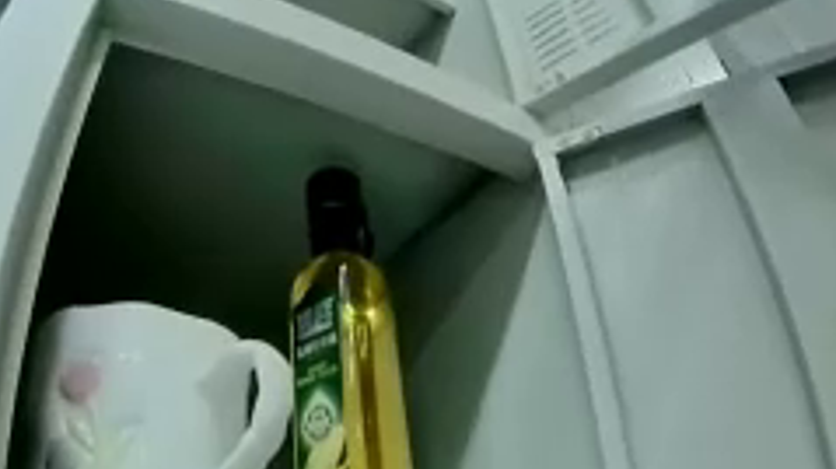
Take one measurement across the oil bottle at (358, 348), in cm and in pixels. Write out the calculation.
Actual span: about 5.4 cm
Edges: (293, 354), (397, 346)
Apparent span = sqrt((397 - 293)^2 + (354 - 346)^2) = 104 px
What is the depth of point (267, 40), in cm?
22.2
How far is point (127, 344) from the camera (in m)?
0.185
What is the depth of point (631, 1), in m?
0.298
